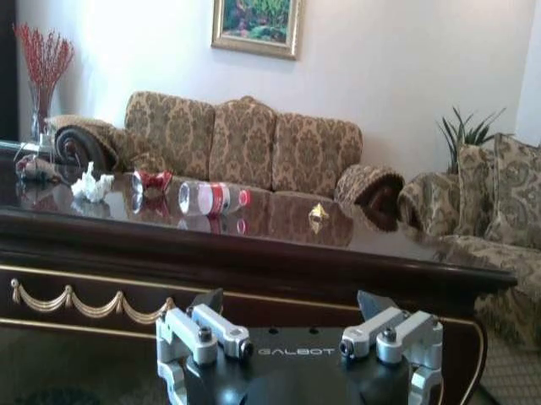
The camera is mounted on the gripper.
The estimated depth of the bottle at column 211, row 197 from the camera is 0.68 meters.
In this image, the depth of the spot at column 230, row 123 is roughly 2.35 meters.
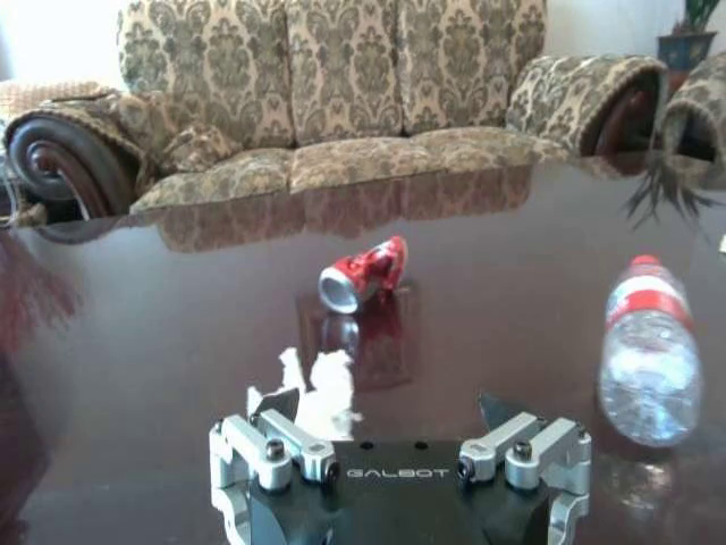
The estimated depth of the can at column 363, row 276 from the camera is 0.46 meters.
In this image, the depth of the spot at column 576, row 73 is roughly 1.47 meters.
